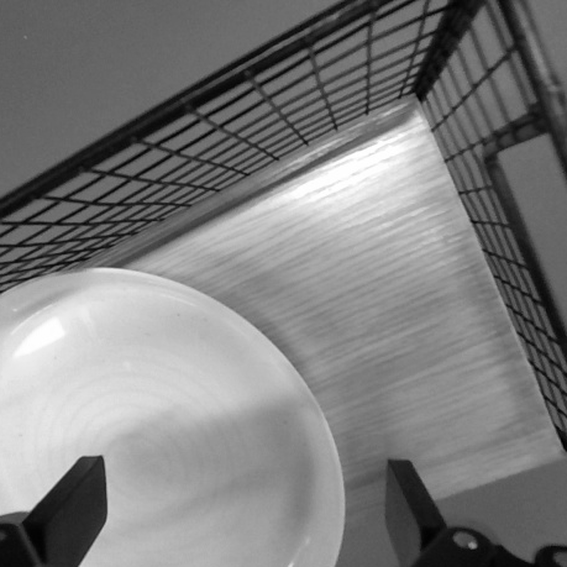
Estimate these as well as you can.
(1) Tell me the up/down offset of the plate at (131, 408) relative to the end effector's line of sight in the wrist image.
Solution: Up: 0.8 cm
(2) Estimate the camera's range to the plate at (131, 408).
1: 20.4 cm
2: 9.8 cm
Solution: 1
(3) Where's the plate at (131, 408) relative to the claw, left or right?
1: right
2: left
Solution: 2
